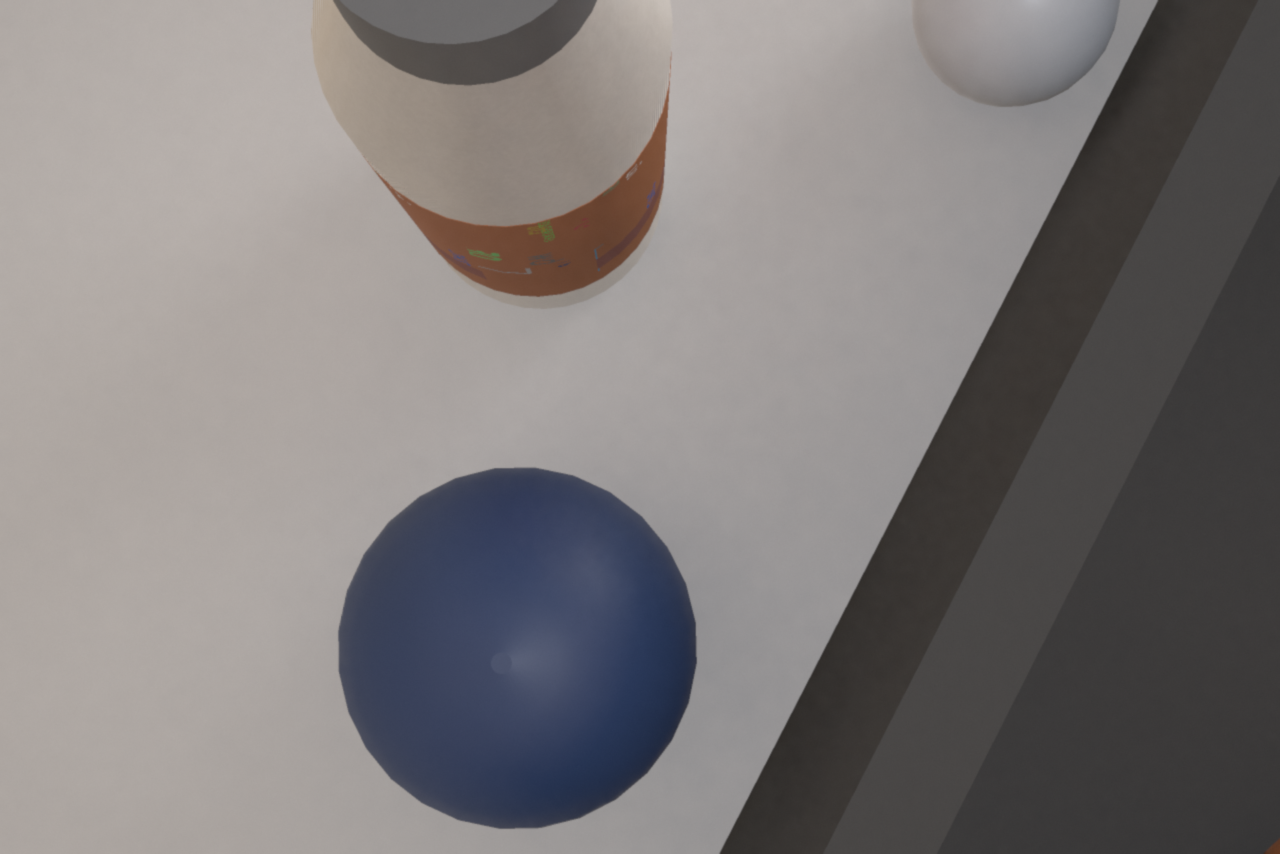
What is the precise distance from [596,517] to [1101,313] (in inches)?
3.05

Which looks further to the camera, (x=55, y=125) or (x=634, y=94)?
(x=55, y=125)

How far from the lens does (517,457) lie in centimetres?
25.7

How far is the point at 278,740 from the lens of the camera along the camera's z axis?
254 millimetres

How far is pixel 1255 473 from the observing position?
25.4cm

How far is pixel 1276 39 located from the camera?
7.31 inches

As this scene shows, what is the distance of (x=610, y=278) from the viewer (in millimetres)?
251

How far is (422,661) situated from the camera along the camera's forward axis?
0.201 meters

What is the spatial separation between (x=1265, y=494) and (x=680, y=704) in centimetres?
11.6

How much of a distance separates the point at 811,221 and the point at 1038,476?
0.300 ft

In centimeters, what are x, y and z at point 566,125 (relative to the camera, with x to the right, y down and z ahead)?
(-0.8, -3.4, 16.2)

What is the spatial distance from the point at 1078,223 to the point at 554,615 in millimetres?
104

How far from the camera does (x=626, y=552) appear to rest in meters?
0.211

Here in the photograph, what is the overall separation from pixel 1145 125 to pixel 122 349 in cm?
17.9

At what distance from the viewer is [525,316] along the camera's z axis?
10.20 inches

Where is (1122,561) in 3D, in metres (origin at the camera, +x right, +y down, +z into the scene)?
(0.086, 0.024, 0.253)

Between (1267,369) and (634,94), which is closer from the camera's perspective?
(634,94)

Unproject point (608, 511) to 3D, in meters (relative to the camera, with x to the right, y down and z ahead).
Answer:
(-0.005, 0.013, 0.217)

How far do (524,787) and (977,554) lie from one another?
0.073 m

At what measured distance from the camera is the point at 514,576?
7.96 inches
